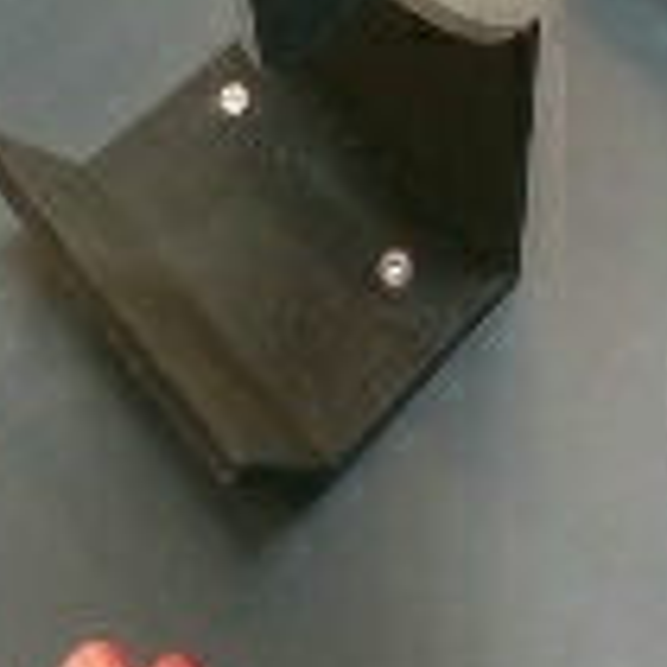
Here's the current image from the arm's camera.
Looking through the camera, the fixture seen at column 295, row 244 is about 0.305 m away.
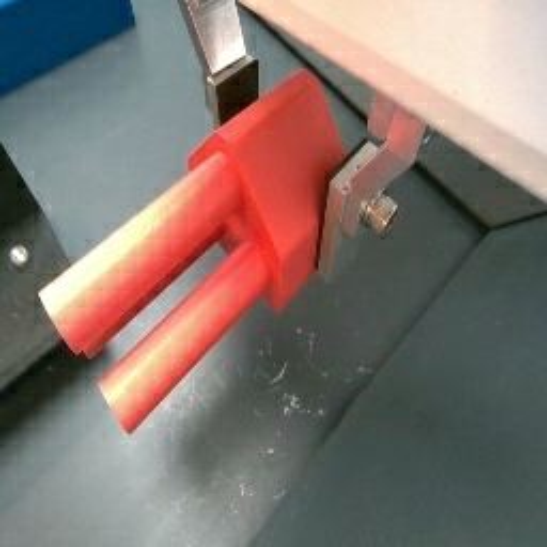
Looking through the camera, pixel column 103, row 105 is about 0.295 m away.
